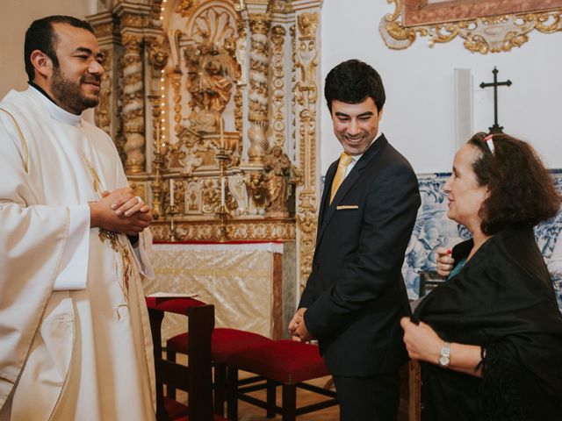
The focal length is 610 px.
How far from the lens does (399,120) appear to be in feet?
19.5

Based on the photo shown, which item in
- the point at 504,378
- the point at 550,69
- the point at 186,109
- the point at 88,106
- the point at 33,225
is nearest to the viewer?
the point at 504,378

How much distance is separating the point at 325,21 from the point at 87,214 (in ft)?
15.6

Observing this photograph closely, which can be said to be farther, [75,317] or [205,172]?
[205,172]

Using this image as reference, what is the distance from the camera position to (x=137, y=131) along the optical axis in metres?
7.38

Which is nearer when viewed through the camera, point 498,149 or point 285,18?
point 498,149

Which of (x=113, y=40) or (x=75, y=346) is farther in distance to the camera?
(x=113, y=40)

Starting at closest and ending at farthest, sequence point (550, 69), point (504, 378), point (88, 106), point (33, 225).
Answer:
point (504, 378)
point (33, 225)
point (88, 106)
point (550, 69)

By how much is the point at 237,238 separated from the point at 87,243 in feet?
14.5

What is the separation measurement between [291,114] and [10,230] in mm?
4931

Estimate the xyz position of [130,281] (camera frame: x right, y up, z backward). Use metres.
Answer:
(-0.59, -0.28, -2.38)

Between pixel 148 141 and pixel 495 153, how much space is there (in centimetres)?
615

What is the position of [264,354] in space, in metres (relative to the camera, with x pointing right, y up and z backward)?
(-0.09, -0.84, -3.52)

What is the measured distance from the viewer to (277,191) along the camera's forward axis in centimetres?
629

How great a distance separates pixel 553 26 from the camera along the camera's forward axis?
5367mm

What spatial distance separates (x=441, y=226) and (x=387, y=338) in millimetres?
3676

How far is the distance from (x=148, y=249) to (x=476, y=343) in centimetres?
151

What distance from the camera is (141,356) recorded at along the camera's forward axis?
238cm

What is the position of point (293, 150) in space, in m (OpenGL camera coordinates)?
(0.14, 0.65, -6.59)

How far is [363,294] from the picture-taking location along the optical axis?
2113 mm

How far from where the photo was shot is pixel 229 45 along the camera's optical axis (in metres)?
7.02

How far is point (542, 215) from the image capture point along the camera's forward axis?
177 centimetres

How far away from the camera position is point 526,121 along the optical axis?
5.45 meters
